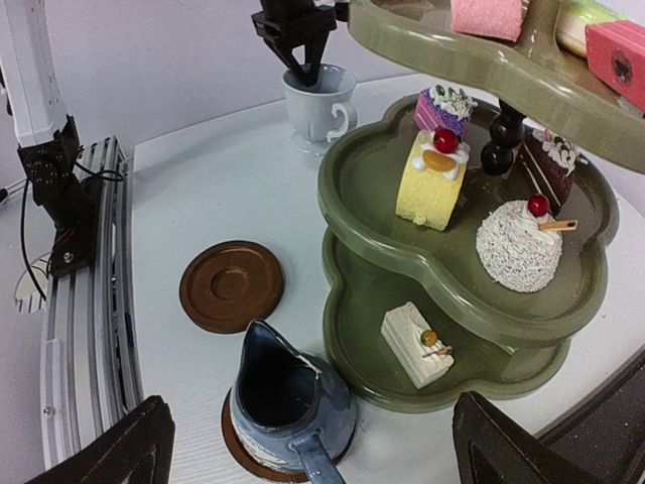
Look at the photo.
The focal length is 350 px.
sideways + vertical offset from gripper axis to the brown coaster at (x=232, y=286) It's 8.2 centimetres left and 10.7 centimetres down in the gripper's frame.
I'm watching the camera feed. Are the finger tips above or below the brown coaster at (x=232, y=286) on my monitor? The finger tips appear below the brown coaster at (x=232, y=286) in the image.
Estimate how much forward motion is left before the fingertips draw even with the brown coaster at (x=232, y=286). Close to 23.1 centimetres.
